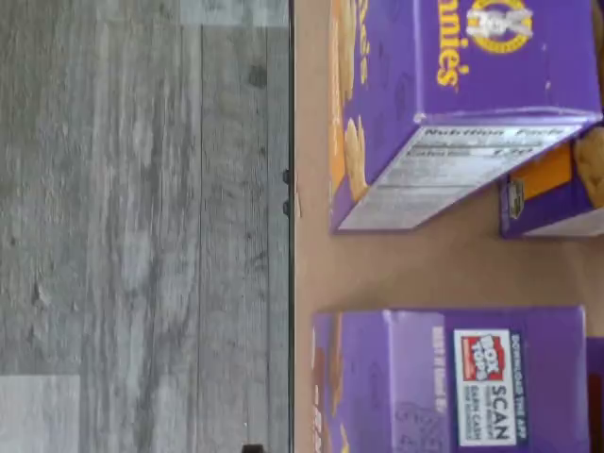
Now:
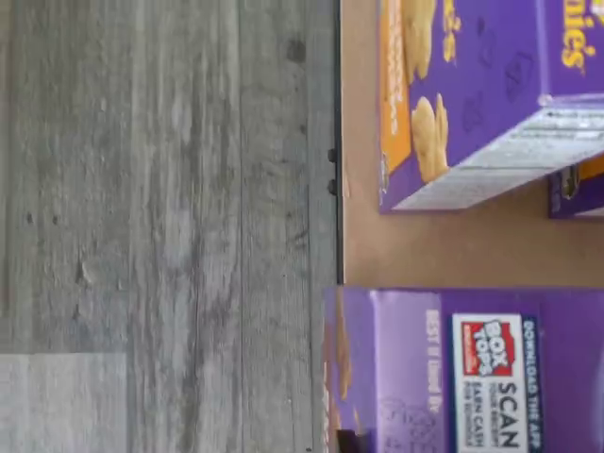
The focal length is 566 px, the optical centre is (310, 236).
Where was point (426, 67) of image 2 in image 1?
[351, 90]
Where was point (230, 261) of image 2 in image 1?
[188, 283]
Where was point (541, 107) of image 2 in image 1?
[418, 125]
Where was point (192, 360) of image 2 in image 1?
[148, 382]
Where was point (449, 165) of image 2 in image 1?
[368, 184]
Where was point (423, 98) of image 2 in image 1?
[350, 120]
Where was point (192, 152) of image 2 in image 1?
[152, 174]
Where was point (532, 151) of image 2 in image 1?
[438, 169]
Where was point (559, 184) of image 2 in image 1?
[507, 204]
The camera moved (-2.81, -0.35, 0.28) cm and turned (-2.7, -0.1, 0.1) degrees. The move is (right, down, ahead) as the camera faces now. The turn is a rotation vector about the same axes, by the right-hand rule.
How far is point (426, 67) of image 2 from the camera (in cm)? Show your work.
In image 1: (351, 90)
Lens distortion: small
Corrected for the turn = (351, 90) rotated by (2.7, 0.1, -0.1) degrees = (352, 61)
Shift in x = 352 − 426 = -74 px
Pixels from centre = 352 − 310 = 42 px
Depth = (focal length × move right − pixels from centre × move ahead) / shift = (566 × (-2.81) − 42 × 0.28) / (-74) = (-1590.46 − 11.76) / (-74) = -1602.22 / (-74) = 21.7 cm
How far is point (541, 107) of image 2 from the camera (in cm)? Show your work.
In image 1: (418, 125)
Lens distortion: small
Corrected for the turn = (418, 125) rotated by (2.7, 0.1, -0.1) degrees = (420, 97)
Shift in x = 420 − 541 = -121 px
Pixels from centre = 420 − 310 = 110 px
Depth = (focal length × move right − pixels from centre × move ahead) / shift = (566 × (-2.81) − 110 × 0.28) / (-121) = (-1590.46 − 30.8) / (-121) = -1621.26 / (-121) = 13.4 cm
